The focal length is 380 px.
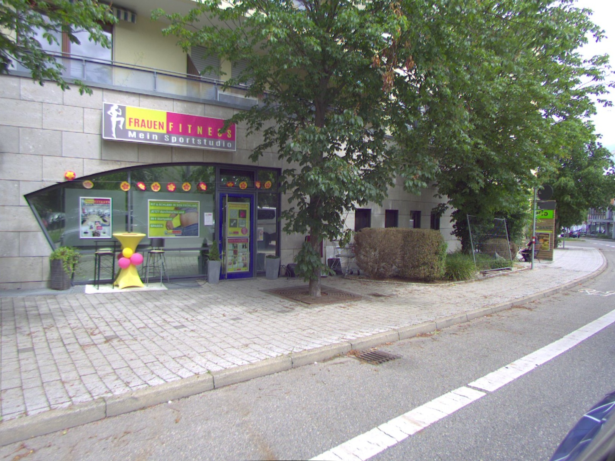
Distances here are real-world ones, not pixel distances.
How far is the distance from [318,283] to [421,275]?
3556 millimetres

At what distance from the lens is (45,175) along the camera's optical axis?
765 centimetres

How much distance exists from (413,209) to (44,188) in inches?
463

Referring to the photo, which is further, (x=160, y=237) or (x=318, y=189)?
(x=160, y=237)

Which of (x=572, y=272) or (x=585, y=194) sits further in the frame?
(x=585, y=194)

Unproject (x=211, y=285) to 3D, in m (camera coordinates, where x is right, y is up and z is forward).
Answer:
(-2.22, -1.22, 8.79)

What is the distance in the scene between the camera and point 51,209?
307 inches

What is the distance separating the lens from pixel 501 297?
8631mm

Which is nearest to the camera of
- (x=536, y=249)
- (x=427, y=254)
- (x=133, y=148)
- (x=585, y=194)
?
(x=133, y=148)

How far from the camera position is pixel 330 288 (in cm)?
907

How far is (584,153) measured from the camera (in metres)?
29.5

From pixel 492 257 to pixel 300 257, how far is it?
1058 centimetres

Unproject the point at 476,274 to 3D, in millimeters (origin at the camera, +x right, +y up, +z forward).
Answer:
(5173, -1297, 11957)

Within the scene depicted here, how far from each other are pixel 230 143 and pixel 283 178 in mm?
1751

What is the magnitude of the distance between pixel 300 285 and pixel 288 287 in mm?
412

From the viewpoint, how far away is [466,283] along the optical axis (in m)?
10.8

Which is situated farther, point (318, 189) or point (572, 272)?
point (572, 272)

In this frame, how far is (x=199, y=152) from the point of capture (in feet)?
30.0

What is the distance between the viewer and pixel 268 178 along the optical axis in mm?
12560

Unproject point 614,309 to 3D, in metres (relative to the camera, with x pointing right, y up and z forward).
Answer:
(5.95, -1.47, 7.73)

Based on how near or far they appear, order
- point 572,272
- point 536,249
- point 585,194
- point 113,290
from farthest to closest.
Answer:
point 585,194, point 536,249, point 572,272, point 113,290

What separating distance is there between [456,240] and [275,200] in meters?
9.85

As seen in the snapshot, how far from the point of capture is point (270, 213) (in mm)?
10439
